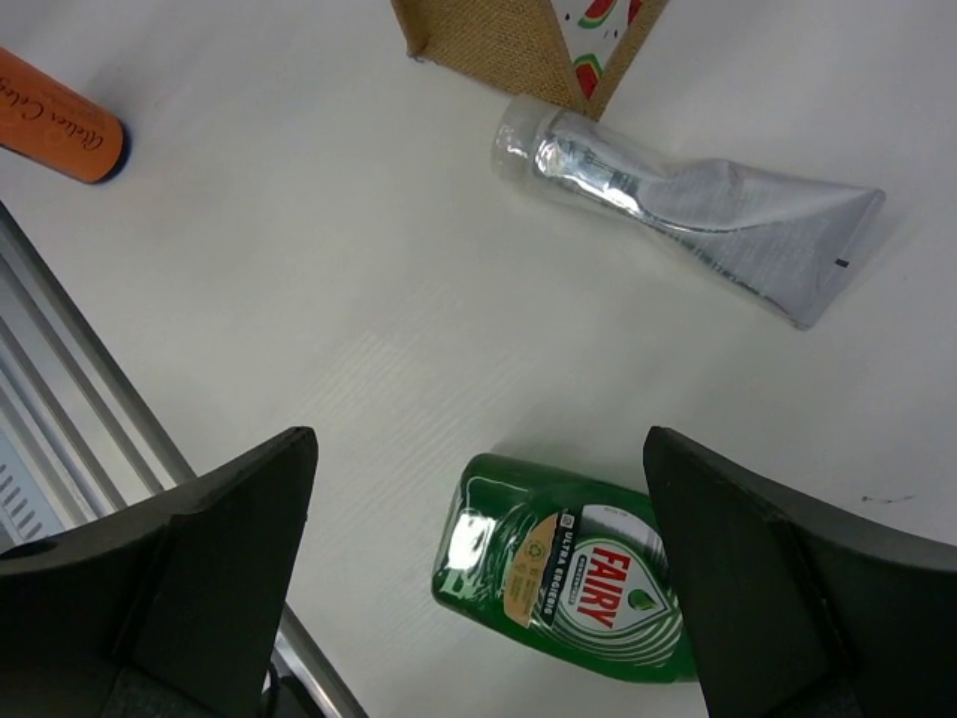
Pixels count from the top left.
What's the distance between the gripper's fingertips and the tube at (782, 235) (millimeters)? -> 225 millimeters
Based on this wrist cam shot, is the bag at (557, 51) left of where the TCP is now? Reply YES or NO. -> NO
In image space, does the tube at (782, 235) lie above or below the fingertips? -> above
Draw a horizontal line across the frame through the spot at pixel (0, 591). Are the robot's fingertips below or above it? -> above
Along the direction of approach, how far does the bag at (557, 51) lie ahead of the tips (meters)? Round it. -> 0.24 meters
